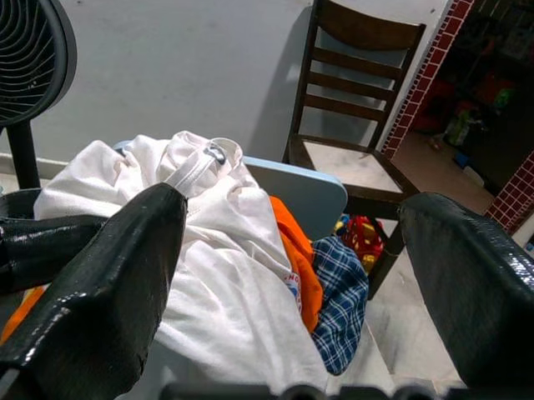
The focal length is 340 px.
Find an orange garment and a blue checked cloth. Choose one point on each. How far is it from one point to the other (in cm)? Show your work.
Orange garment: at (297, 246), depth ≈ 39.4 cm
Blue checked cloth: at (338, 268), depth ≈ 39.0 cm
Gap across the image ≈ 5.4 cm
Depth gap = 39.4 - 39.0 = 0.4 cm
Total distance = √(gap across the image² + depth gap²) = √(5.4² + 0.4²) = 5.4 cm
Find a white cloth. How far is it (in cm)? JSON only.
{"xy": [232, 327], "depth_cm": 22.1}
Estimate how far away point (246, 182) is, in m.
0.351
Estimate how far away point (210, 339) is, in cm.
20.5
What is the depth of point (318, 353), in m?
0.307
